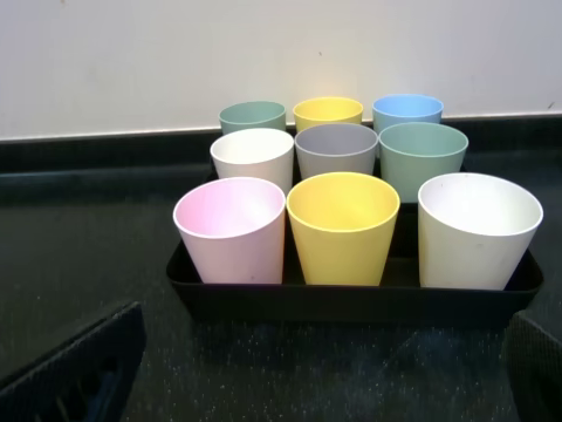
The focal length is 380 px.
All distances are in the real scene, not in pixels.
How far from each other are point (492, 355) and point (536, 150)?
0.343 m

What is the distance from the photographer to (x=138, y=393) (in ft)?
0.816

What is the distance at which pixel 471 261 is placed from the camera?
0.752ft

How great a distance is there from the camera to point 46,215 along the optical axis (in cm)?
45.3

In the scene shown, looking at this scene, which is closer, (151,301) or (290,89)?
(151,301)

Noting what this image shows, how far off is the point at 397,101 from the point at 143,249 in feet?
1.042

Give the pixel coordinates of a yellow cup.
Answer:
(344,226)

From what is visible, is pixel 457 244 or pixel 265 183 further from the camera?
pixel 265 183

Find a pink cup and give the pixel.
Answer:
(232, 229)

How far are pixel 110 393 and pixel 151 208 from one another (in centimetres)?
37.7

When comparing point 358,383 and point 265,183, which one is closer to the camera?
point 358,383

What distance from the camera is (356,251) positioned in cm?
24.1

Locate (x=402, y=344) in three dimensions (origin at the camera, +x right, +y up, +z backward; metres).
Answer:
(0.084, -0.092, -0.257)

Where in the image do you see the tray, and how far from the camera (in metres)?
[348, 304], 0.269 metres

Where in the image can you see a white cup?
[479, 229]

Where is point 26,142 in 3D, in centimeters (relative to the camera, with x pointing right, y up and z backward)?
(-33.5, 9.0, -51.9)

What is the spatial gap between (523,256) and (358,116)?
0.211m

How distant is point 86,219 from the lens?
0.438 m

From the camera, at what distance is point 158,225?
16.31 inches

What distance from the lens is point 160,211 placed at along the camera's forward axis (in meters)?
0.438

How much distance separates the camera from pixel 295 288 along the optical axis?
260mm
